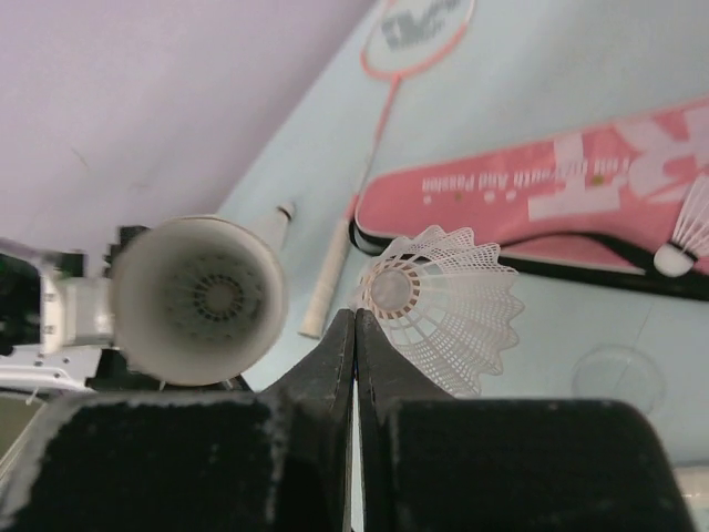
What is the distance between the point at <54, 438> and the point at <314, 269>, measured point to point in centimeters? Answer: 57.6 cm
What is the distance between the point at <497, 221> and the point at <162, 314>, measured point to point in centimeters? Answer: 37.9 cm
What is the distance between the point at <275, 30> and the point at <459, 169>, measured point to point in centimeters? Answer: 48.0 cm
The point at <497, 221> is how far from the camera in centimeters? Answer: 46.9 cm
